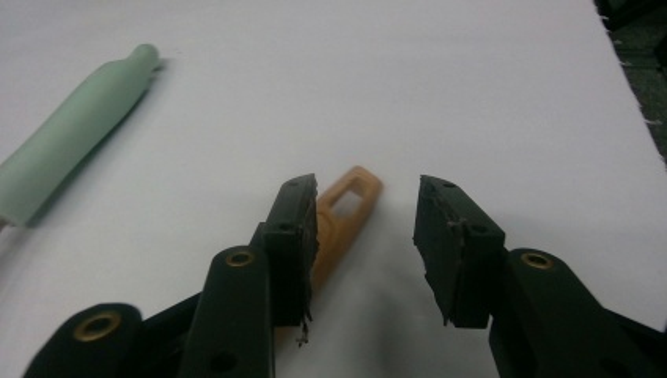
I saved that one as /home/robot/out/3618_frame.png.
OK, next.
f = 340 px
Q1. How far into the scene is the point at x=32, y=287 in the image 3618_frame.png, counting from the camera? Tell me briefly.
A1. Maybe 0.144 meters.

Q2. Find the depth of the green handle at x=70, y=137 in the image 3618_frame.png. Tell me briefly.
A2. Approximately 0.169 meters.

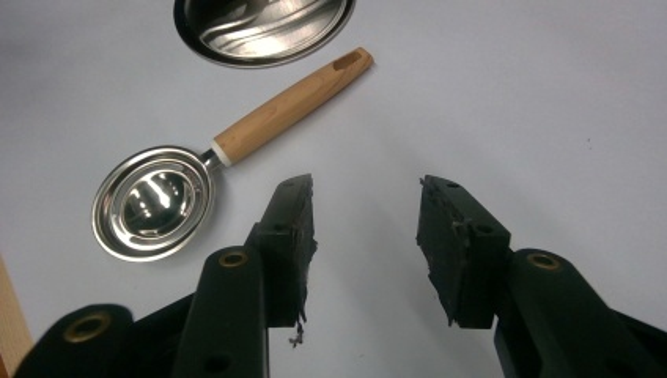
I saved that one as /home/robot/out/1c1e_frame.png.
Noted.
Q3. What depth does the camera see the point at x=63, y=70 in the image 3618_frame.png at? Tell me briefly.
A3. The point at x=63, y=70 in the image 3618_frame.png sits about 0.233 meters away.

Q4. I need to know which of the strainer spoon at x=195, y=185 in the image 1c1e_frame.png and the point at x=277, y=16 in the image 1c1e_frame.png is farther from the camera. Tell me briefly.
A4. The farther one is the point at x=277, y=16 in the image 1c1e_frame.png.

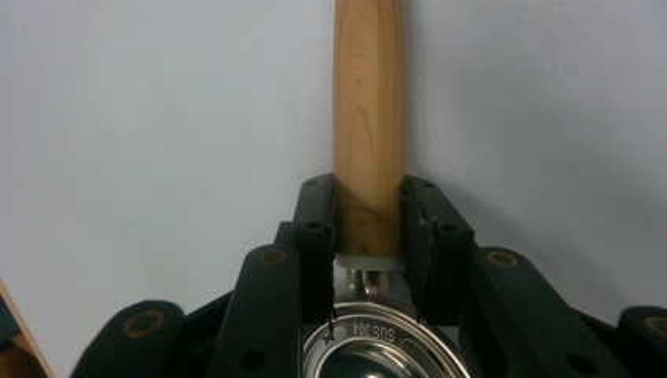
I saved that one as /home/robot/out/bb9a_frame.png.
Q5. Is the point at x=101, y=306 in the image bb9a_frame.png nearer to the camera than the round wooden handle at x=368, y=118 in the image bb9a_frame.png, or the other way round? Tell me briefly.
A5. The round wooden handle at x=368, y=118 in the image bb9a_frame.png is closer to the camera.

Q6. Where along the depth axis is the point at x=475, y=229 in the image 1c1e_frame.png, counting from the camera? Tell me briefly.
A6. I'd say 0.074 meters.

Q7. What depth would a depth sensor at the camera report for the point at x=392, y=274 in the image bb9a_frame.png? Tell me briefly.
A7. It's 0.094 meters away.

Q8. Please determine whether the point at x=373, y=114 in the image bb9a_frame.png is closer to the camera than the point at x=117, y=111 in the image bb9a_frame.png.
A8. yes

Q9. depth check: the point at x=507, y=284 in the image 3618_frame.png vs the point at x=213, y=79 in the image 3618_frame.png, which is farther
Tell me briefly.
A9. The point at x=213, y=79 in the image 3618_frame.png is further.

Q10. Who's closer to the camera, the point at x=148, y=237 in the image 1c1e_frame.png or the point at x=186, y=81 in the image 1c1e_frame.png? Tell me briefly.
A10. Should be the point at x=148, y=237 in the image 1c1e_frame.png.

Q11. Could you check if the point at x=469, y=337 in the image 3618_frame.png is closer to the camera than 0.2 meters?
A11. yes

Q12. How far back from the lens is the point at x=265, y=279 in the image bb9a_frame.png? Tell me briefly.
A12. The point at x=265, y=279 in the image bb9a_frame.png sits about 0.064 meters away.

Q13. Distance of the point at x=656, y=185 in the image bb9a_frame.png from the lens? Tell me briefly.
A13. About 0.097 meters from the camera.

